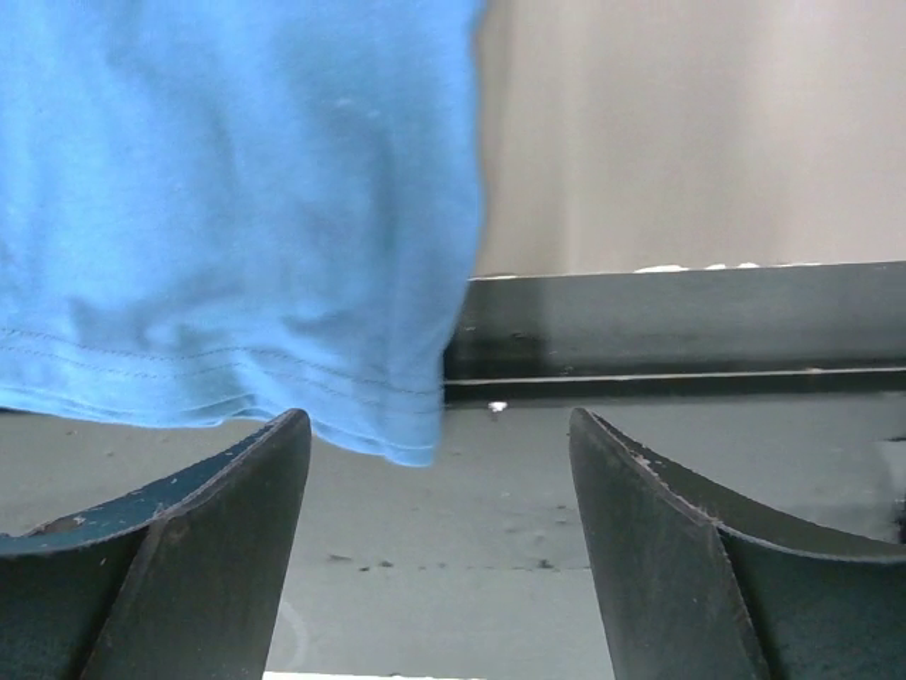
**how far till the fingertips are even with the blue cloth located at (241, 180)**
roughly 6.1 cm

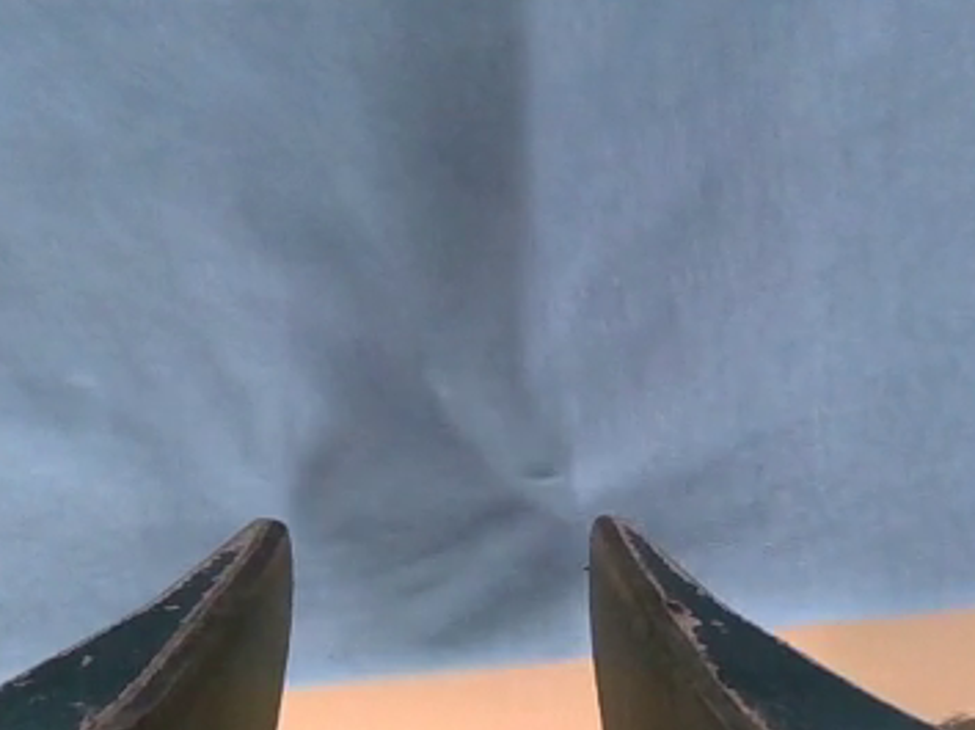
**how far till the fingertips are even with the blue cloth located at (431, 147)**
roughly 3.4 cm

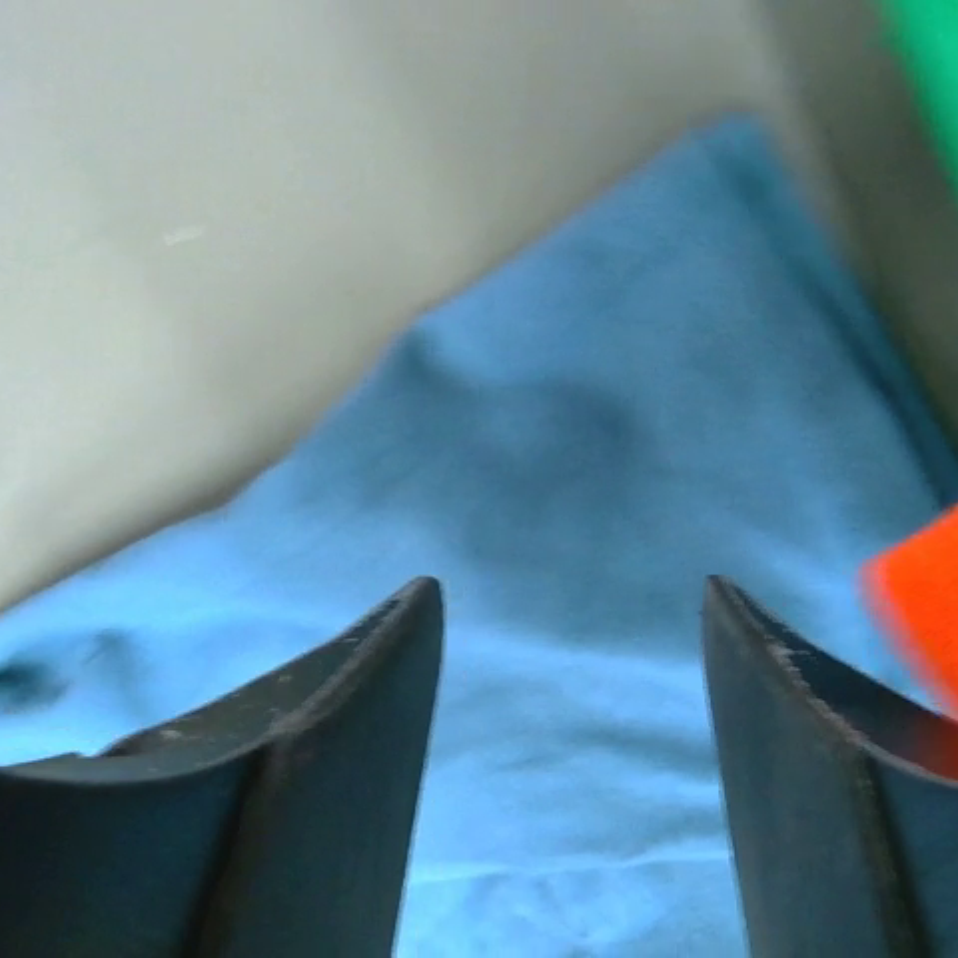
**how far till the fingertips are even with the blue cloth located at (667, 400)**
roughly 4.4 cm

